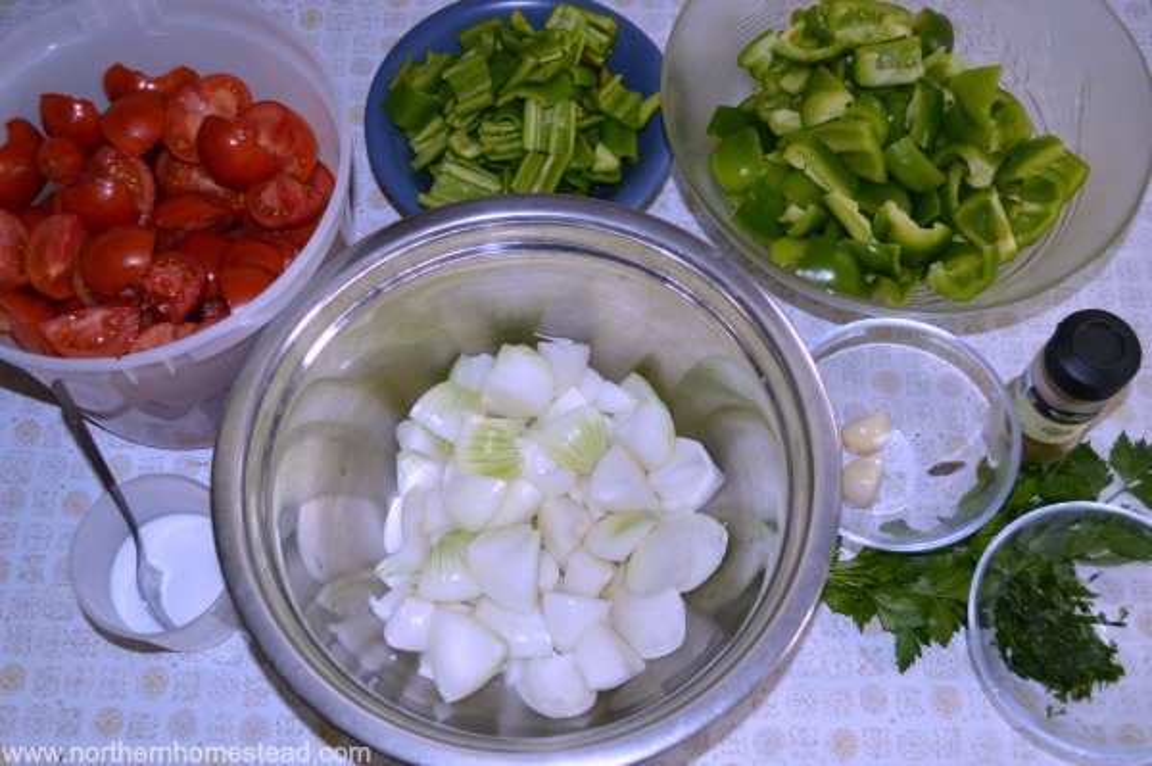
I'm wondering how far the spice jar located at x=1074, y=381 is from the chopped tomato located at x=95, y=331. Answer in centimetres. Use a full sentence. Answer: The spice jar located at x=1074, y=381 lies at a distance from the chopped tomato located at x=95, y=331 of about 43.3 cm.
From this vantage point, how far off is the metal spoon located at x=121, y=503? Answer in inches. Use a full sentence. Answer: The distance from the camera to the metal spoon located at x=121, y=503 is 29.3 in.
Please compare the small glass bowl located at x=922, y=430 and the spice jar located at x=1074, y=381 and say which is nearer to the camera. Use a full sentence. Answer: Depth-wise, of the small glass bowl located at x=922, y=430 and the spice jar located at x=1074, y=381, the nearer is the spice jar.
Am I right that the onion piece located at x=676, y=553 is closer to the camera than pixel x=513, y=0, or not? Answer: Yes
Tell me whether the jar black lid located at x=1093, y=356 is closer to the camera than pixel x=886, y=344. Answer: Yes
